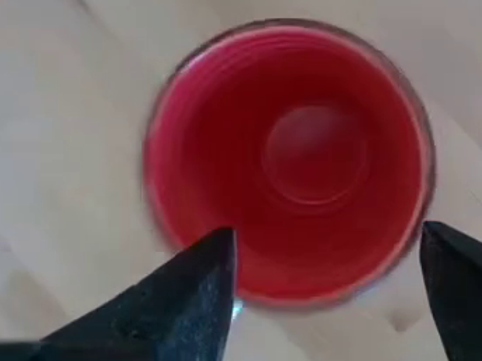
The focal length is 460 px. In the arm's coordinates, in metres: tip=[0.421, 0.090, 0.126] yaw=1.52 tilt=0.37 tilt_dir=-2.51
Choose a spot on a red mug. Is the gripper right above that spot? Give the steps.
Red mug: pixel (289, 144)
Where the gripper would land: (368, 184)
Gap right in the image ~ -0.034 m
Gap up in the image ~ 0.020 m
Image right, in the arm's axes = (cos(yaw), sin(yaw)) = (cos(1.52), sin(1.52)) = (0.051, 0.999)
Image up, in the arm's axes = (-sin(yaw), cos(yaw)) = (-0.999, 0.051)
Move = gap right * image right + gap up * image up = -0.034 * (0.051, 0.999) + 0.020 * (-0.999, 0.051) = (-0.022, -0.033) m
Goal = tip + move = (0.421, 0.090) + (-0.022, -0.033) = (0.399, 0.057) m
Length of the move = sqrt((-0.022)**2 + (-0.033)**2) = 0.040 m
Lined up (within 0.02 m)? 0.040 >= 0.02, so no
